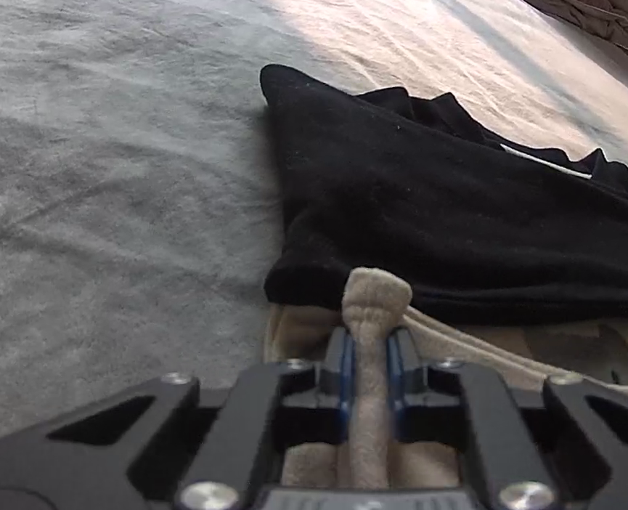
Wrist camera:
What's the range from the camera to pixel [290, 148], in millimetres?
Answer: 218 mm
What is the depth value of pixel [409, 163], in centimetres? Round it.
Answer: 25 cm
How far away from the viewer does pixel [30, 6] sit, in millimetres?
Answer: 275 mm
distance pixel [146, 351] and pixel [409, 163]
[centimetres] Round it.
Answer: 15 cm
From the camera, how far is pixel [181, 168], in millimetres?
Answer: 216 mm
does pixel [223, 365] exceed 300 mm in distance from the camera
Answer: No
